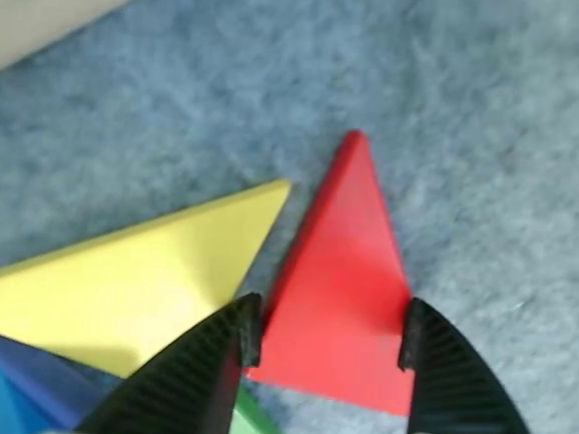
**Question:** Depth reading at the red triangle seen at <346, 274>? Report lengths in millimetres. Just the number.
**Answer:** 114

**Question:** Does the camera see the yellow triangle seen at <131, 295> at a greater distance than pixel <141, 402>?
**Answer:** Yes.

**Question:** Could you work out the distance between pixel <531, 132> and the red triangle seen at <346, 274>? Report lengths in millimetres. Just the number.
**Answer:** 58

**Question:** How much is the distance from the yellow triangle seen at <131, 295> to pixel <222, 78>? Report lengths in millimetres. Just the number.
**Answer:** 60

